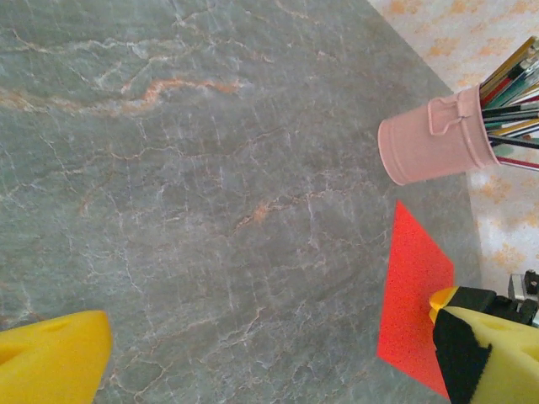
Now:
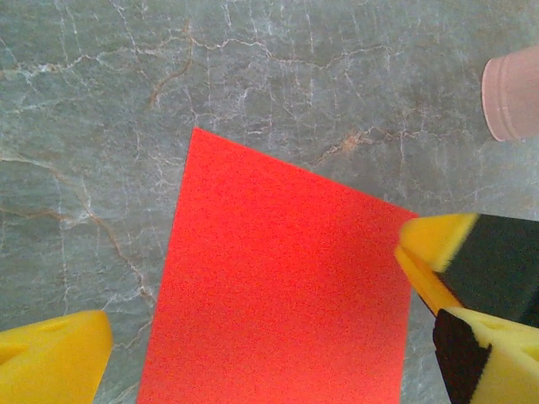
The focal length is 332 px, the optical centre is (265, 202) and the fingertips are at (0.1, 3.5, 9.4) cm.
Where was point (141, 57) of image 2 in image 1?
[69, 177]
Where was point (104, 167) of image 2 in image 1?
[41, 270]
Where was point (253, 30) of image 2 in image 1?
[166, 138]
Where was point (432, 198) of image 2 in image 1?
[343, 244]
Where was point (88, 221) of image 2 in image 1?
[28, 318]
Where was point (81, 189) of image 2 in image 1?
[21, 292]
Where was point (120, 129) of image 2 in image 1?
[54, 236]
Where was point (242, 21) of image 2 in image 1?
[155, 132]
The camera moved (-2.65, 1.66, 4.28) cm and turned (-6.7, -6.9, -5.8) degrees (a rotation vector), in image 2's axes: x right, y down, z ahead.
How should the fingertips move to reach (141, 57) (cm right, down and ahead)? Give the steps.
In image 1: (69, 177)
Lens distortion: small
With the camera's turn undone = (69, 177) rotated by (6.7, 6.9, 5.8) degrees = (122, 123)
Disparity in y = 123 - 57 = 66 px
Pixels from centre = 123 - 202 = -79 px
Depth = (focal length × move down - pixels from centre × move ahead) / disparity = (332 × 1.66 - (-79) × 4.28) / 66 = (551.12 - (-338.12)) / 66 = 889.24 / 66 = 13.5 cm
Right of the camera = (x - centre x) × depth / focal length = (141 - 265) × 13.5 / 332 = -5.0 cm
Down from the camera = (y - centre y) × depth / focal length = (57 - 202) × 13.5 / 332 = -5.9 cm
Offset = (right, down, depth) - fingertips = (-5.0, -5.9, 13.5) - (0.1, 3.5, 9.4) = (-5.1, -9.4, 4.1) cm
Would the fingertips close on that exact spot? no
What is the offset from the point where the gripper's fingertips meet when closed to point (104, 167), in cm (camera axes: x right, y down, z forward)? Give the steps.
In image 1: (41, 270)
Lens distortion: small
With the camera's turn undone = (41, 270) rotated by (6.7, 6.9, 5.8) degrees = (94, 208)
Disparity in y = 208 - 167 = 41 px
Pixels from centre = 208 - 202 = 6 px
Depth = (focal length × move down - pixels from centre × move ahead) / disparity = (332 × 1.66 - 6 × 4.28) / 41 = (551.12 - 25.68) / 41 = 525.44 / 41 = 12.8 cm
Right of the camera = (x - centre x) × depth / focal length = (104 - 265) × 12.8 / 332 = -6.2 cm
Down from the camera = (y - centre y) × depth / focal length = (167 - 202) × 12.8 / 332 = -1.3 cm
Offset = (right, down, depth) - fingertips = (-6.2, -1.3, 12.8) - (0.1, 3.5, 9.4) = (-6.3, -4.8, 3.4) cm
Would the fingertips close on that exact spot? no
